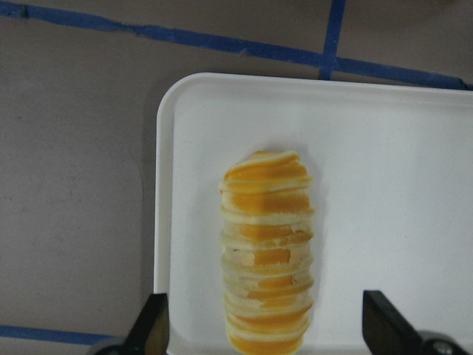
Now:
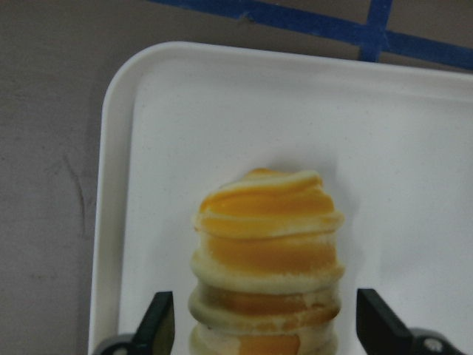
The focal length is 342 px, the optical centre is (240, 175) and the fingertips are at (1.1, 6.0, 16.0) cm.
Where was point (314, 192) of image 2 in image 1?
[294, 164]
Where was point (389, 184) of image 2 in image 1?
[341, 156]
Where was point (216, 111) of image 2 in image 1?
[228, 115]
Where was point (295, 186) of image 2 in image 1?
[283, 161]
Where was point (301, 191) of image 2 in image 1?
[287, 164]
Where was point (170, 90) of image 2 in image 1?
[198, 103]
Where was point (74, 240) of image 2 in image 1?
[137, 205]
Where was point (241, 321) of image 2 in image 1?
[255, 242]
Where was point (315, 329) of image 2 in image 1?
[298, 246]
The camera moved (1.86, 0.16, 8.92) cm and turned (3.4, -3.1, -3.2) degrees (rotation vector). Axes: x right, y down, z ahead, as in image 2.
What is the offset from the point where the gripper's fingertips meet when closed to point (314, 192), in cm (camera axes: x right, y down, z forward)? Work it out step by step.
In image 1: (294, 164)
Lens distortion: small
With the camera's turn undone = (294, 164) rotated by (-3.4, 3.1, 3.2) degrees = (313, 188)
Parallax in y = 188 - 192 = -4 px, too small to triangulate
Depth: about 14.5 cm
Right of the camera = (x - centre x) * depth / focal length = (314 - 240) * 14.5 / 342 = 3.1 cm
Down from the camera = (y - centre y) * depth / focal length = (192 - 175) * 14.5 / 342 = 0.7 cm
Offset = (right, down, depth) - fingertips = (3.1, 0.7, 14.5) - (1.1, 6.0, 16.0) = (2.0, -5.3, -1.5) cm
Between the fingers? no
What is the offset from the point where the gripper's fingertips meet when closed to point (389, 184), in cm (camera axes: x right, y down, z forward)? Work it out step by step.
In image 1: (341, 156)
Lens distortion: small
With the camera's turn undone = (341, 156) rotated by (-3.4, 3.1, 3.2) degrees = (362, 182)
Parallax in x = 362 - 389 = -27 px
Pixels from centre = 362 - 240 = 122 px
Depth = (focal length * move right - pixels from centre * move ahead) / parallax = (342 * 1.86 - 122 * 8.92) / (-27) = (636.12 - 1088.24) / (-27) = -452.12 / (-27) = 16.7 cm
Right of the camera = (x - centre x) * depth / focal length = (389 - 240) * 16.7 / 342 = 7.3 cm
Down from the camera = (y - centre y) * depth / focal length = (184 - 175) * 16.7 / 342 = 0.4 cm
Offset = (right, down, depth) - fingertips = (7.3, 0.4, 16.7) - (1.1, 6.0, 16.0) = (6.2, -5.6, 0.7) cm
Between the fingers? no
